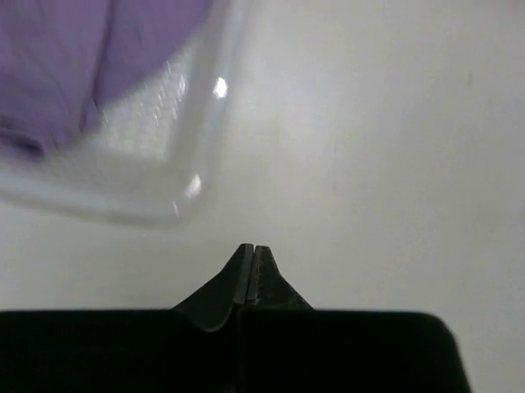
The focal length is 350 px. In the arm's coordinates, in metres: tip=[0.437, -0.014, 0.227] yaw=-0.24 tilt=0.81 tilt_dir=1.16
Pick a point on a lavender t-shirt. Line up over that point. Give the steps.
Lavender t-shirt: at (68, 56)
Where the gripper would land: (228, 210)
Offset right in the image ≈ -0.135 m
Offset up in the image ≈ 0.136 m
Image right, in the arm's axes = (cos(yaw), sin(yaw)) = (cos(-0.24), sin(-0.24)) = (0.971, -0.238)
Image up, in the arm's axes = (-sin(yaw), cos(yaw)) = (0.238, 0.971)
Move = offset right × image right + offset up × image up = -0.135 × (0.971, -0.238) + 0.136 × (0.238, 0.971) = (-0.099, 0.164) m
Goal = tip + move = (0.437, -0.014) + (-0.099, 0.164) = (0.338, 0.150) m
Distance to move = √((-0.099)² + 0.164²) = 0.192 m
Lined up before moving (within 0.02 m)? 0.192 ≥ 0.02, so no
